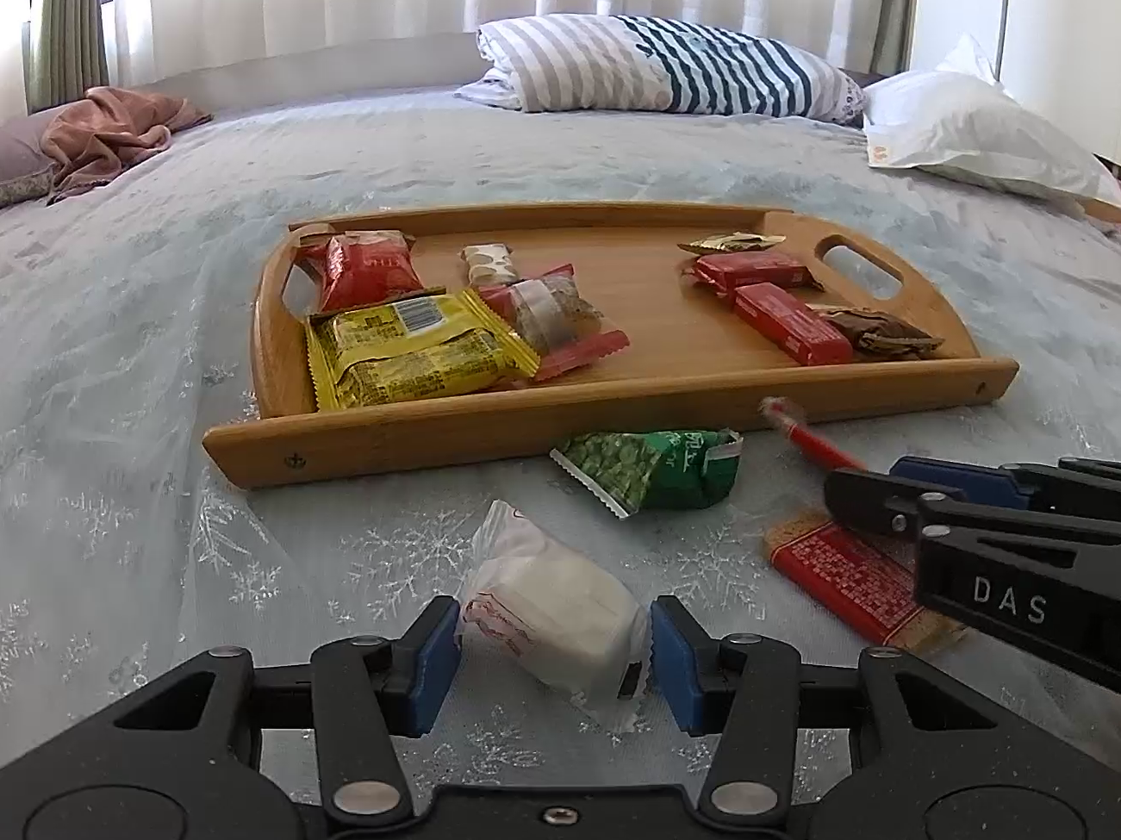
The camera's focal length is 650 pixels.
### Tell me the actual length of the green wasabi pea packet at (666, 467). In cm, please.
5.5 cm

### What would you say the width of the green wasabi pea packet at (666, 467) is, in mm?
25 mm

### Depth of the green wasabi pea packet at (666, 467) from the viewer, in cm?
20.1 cm

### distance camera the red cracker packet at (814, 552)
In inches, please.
7.3 in

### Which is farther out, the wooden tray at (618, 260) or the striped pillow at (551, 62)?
the striped pillow

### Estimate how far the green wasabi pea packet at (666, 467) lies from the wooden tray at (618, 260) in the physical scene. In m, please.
0.219 m

